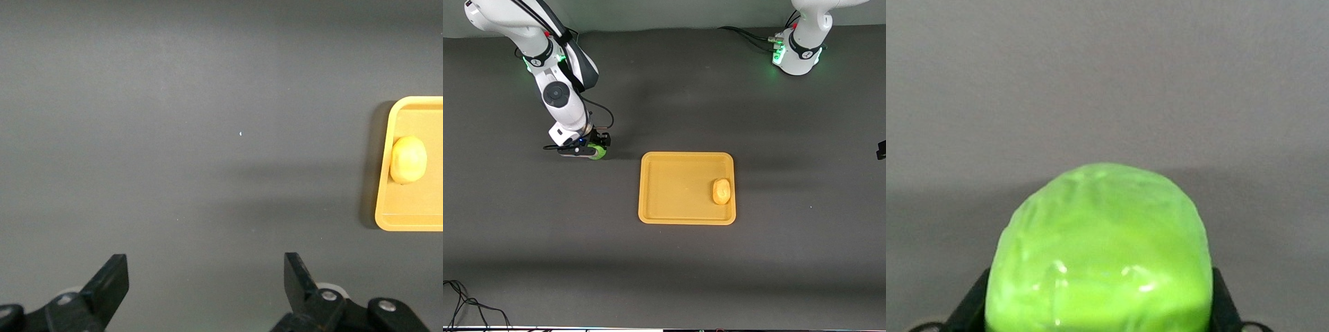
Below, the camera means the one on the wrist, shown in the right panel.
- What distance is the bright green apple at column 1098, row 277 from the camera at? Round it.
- 12 centimetres or so.
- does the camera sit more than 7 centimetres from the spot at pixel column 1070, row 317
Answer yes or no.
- yes
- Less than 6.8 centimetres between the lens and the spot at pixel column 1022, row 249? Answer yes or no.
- no
